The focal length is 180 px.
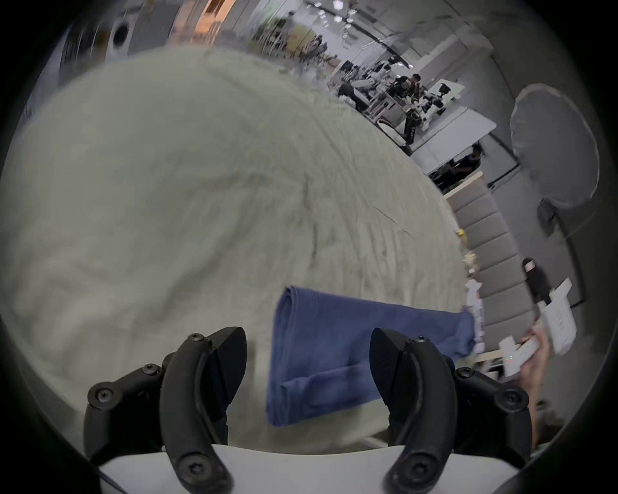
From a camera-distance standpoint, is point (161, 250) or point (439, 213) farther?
point (439, 213)

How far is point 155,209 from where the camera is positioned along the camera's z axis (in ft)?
0.412

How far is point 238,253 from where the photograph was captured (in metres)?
0.157

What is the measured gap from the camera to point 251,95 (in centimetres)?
29.8

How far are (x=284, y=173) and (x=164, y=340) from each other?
231 mm

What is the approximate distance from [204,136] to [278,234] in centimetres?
17.1

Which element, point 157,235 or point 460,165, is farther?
point 460,165

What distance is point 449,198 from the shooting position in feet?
3.631

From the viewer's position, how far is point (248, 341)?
13.0 centimetres

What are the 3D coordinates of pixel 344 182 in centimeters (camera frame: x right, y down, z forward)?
(6.3, -11.7, 31.1)

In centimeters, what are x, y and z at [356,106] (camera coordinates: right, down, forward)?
(94.6, -283.7, 288.5)

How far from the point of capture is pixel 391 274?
0.279m

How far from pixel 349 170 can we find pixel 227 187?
251 mm

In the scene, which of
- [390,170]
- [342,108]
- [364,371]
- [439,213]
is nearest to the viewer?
[364,371]

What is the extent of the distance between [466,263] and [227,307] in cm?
110.1

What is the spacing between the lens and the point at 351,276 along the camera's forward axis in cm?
22.4

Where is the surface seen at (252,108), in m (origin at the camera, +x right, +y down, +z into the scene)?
(-0.108, -0.264, 0.273)

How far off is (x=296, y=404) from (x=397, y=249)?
303mm

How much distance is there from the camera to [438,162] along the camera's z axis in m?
2.224

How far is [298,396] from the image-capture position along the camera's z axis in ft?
0.404

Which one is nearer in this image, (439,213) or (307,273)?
(307,273)

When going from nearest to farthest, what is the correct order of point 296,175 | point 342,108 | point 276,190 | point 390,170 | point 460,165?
point 276,190
point 296,175
point 390,170
point 342,108
point 460,165

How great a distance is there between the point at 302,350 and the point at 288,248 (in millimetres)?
102
